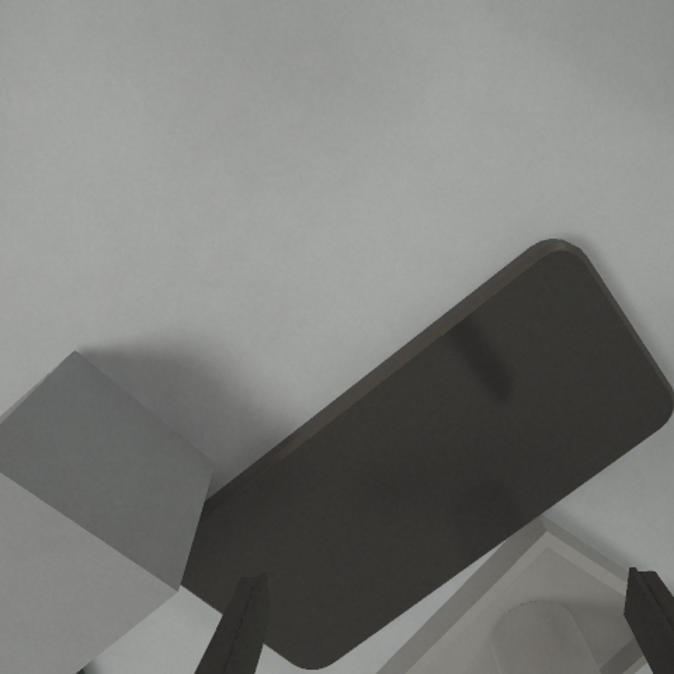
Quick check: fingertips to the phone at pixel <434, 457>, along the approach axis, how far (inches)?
1.8

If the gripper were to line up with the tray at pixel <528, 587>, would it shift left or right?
right

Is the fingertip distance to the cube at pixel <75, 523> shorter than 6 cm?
No.

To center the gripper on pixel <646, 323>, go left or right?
right

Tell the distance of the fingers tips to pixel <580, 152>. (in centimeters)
11.6

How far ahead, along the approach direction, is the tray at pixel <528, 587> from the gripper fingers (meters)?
0.061

